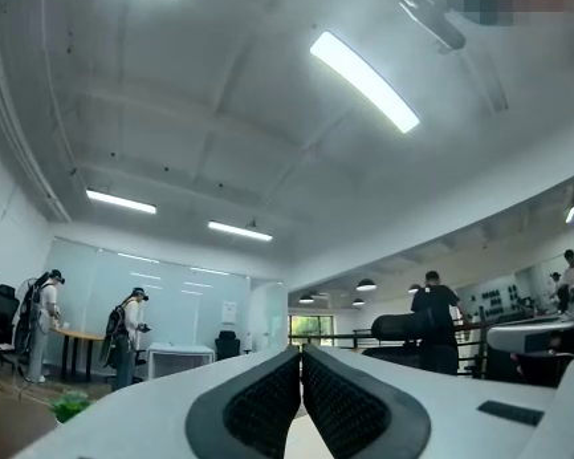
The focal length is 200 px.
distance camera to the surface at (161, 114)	2.49 meters.
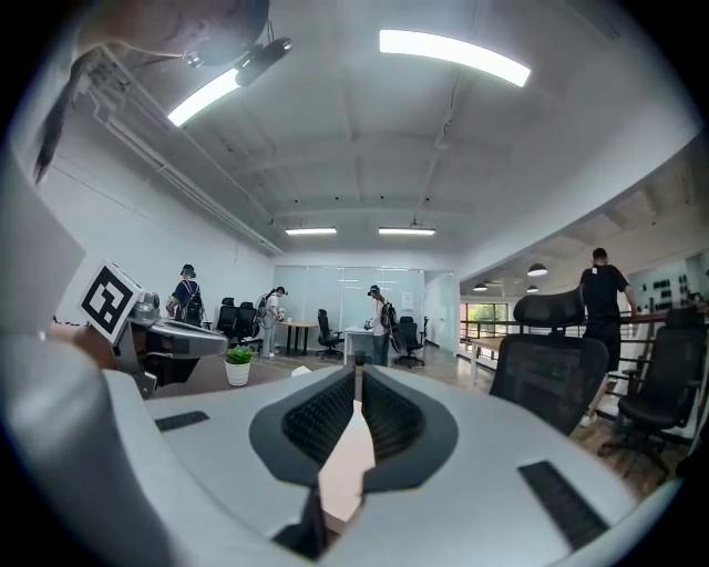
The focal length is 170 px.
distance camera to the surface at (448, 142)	1.43 meters.
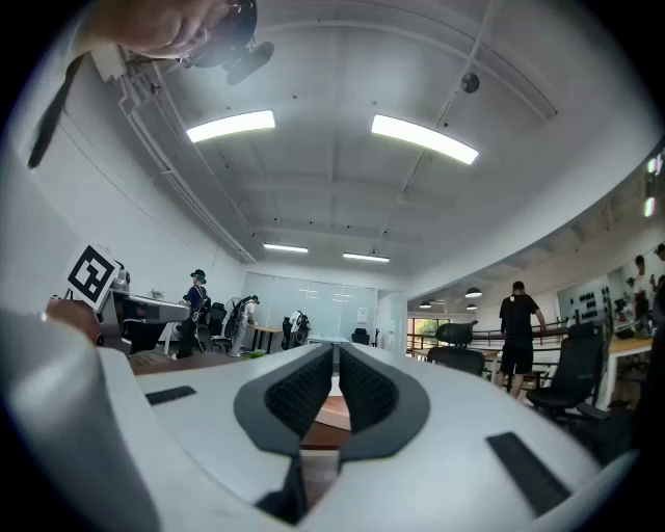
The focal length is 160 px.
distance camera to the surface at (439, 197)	2.92 meters.
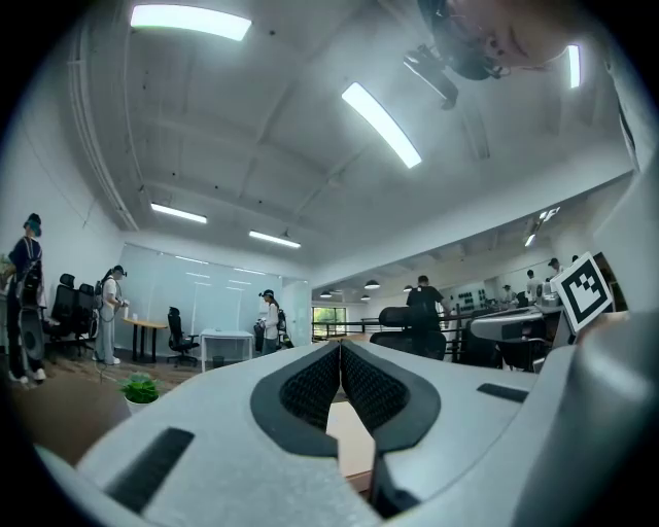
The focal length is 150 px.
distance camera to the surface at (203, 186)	2.65 meters.
